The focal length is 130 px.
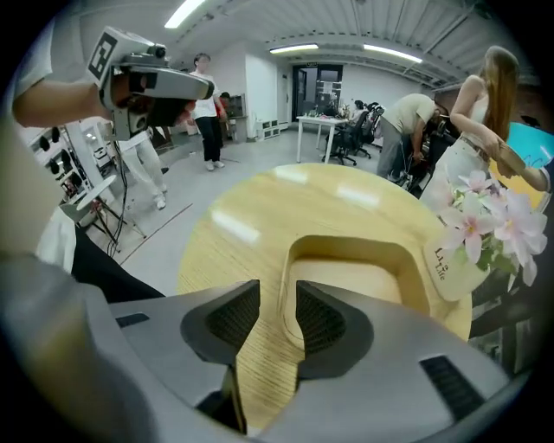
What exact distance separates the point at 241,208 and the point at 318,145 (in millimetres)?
3512

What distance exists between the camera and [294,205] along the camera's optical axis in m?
0.28

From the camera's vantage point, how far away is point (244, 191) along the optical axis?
0.32 metres

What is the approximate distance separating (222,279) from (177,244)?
4.414 ft

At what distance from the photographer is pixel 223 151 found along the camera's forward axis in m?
3.04

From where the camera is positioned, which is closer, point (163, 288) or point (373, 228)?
point (373, 228)

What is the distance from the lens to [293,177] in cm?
36.4

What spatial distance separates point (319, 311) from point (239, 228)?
0.633 feet

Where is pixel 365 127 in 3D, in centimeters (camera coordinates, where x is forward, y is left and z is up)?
(239.4, -208.8, 219.9)

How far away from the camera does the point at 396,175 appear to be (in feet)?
6.28

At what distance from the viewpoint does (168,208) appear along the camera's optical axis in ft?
4.89

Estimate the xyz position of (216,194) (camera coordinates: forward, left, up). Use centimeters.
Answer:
(171.1, 84.9, 35.7)

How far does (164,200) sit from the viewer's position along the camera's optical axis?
1.55 meters

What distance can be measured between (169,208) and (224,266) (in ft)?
6.41

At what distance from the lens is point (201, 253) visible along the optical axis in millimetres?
195

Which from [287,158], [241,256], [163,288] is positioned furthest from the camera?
[287,158]

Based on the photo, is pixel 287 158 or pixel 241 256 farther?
pixel 287 158
